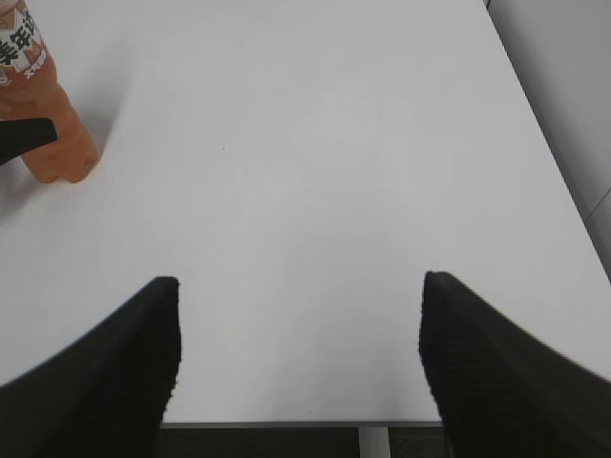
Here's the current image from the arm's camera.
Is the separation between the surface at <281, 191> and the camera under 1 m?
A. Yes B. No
A
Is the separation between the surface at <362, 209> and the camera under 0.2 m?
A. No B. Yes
A
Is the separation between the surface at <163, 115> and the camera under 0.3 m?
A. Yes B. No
B
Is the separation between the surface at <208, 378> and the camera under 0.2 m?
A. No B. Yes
A
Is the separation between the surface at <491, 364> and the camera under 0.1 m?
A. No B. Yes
B
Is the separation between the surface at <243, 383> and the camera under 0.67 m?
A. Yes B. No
A
